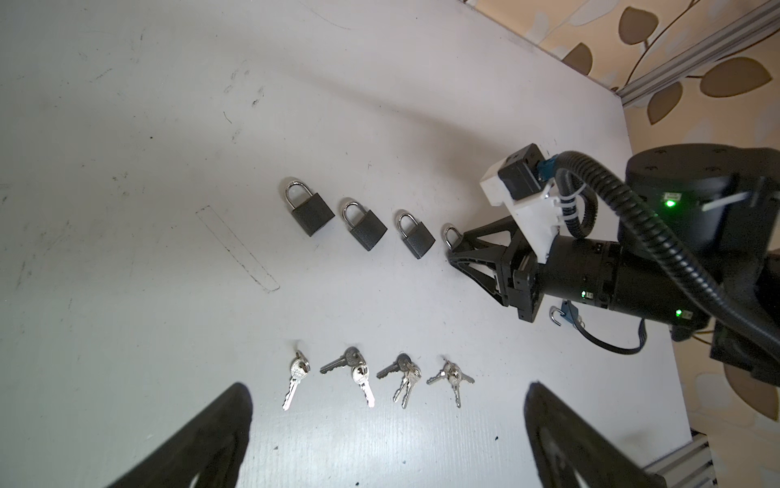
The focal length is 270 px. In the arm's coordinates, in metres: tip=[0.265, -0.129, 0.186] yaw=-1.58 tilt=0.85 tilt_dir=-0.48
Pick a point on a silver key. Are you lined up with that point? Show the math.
Silver key: pixel (299, 370)
Where the gripper would land if it went straight down: (296, 354)
Offset right in the picture ≈ 0.002 m
Offset up in the picture ≈ -0.013 m
Picture right, in the arm's axes = (cos(yaw), sin(yaw)) = (cos(-1.58), sin(-1.58)) = (-0.009, -1.000)
Picture up, in the arm's axes = (-sin(yaw), cos(yaw)) = (1.000, -0.009)
Move = offset right × picture right + offset up × picture up = 0.002 × (-0.009, -1.000) + (-0.013) × (1.000, -0.009) = (-0.013, -0.002) m
Target = tip + move = (0.265, -0.129) + (-0.013, -0.002) = (0.252, -0.131) m
Length of the move = √((-0.013)² + (-0.002)²) = 0.013 m
Lined up (within 0.02 m)? 0.013 < 0.02, so yes
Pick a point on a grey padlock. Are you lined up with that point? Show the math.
Grey padlock: pixel (418, 239)
Where the gripper would land if it went straight down: (296, 354)
Offset right in the picture ≈ 0.123 m
Offset up in the picture ≈ 0.110 m
Picture right, in the arm's axes = (cos(yaw), sin(yaw)) = (cos(-1.58), sin(-1.58)) = (-0.009, -1.000)
Picture up, in the arm's axes = (-sin(yaw), cos(yaw)) = (1.000, -0.009)
Move = offset right × picture right + offset up × picture up = 0.123 × (-0.009, -1.000) + 0.110 × (1.000, -0.009) = (0.109, -0.124) m
Target = tip + move = (0.265, -0.129) + (0.109, -0.124) = (0.374, -0.253) m
Length of the move = √(0.109² + (-0.124)²) = 0.165 m
Lined up (within 0.02 m)? 0.165 ≥ 0.02, so no
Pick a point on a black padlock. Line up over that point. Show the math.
Black padlock: pixel (313, 214)
Where the gripper would land if it went straight down: (296, 354)
Offset right in the picture ≈ 0.003 m
Offset up in the picture ≈ 0.120 m
Picture right, in the arm's axes = (cos(yaw), sin(yaw)) = (cos(-1.58), sin(-1.58)) = (-0.009, -1.000)
Picture up, in the arm's axes = (-sin(yaw), cos(yaw)) = (1.000, -0.009)
Move = offset right × picture right + offset up × picture up = 0.003 × (-0.009, -1.000) + 0.120 × (1.000, -0.009) = (0.120, -0.004) m
Target = tip + move = (0.265, -0.129) + (0.120, -0.004) = (0.385, -0.133) m
Length of the move = √(0.120² + (-0.004)²) = 0.120 m
Already lined up (within 0.02 m)? 0.120 ≥ 0.02, so no
